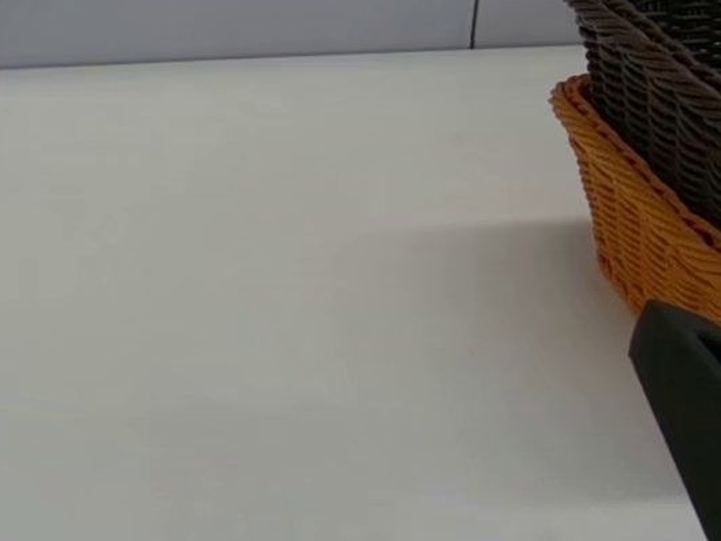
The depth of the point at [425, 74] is 27.7 inches.
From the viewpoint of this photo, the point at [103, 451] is 14.6 inches away.
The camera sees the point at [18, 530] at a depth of 13.0 inches.
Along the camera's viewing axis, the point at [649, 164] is 16.7 inches out.
